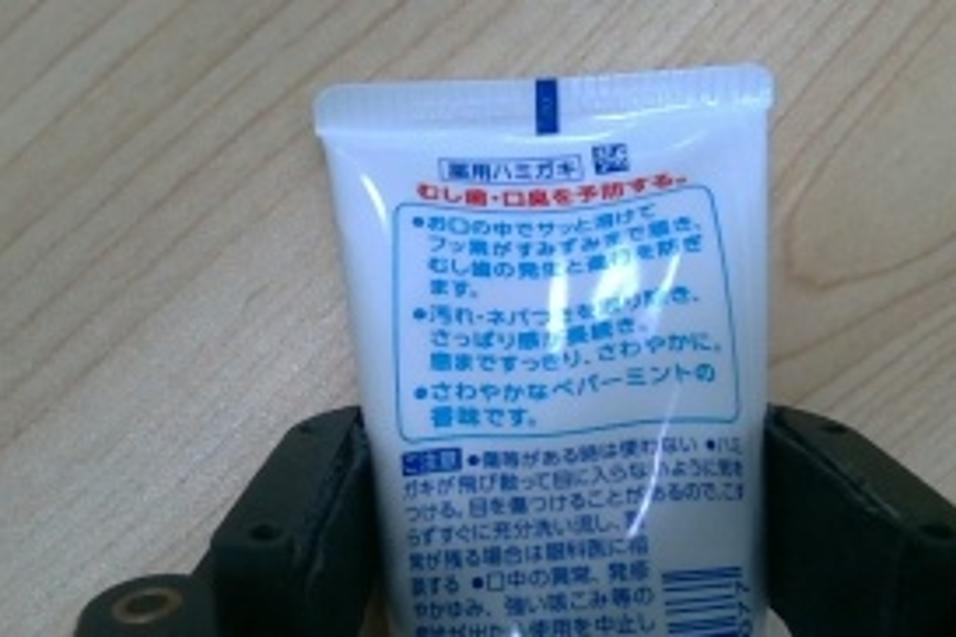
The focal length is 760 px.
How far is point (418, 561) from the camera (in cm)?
8.1
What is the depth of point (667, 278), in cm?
8.2
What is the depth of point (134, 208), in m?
0.109
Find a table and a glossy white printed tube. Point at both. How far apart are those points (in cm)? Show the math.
Table: at (5, 264), depth ≈ 10.9 cm
Glossy white printed tube: at (565, 351), depth ≈ 8.1 cm
Difference in the image plane ≈ 7.9 cm
Depth difference = 10.9 - 8.1 = 2.8 cm
Total distance = √(difference in the image plane² + depth difference²) = √(7.9² + 2.8²) = 8.4 cm
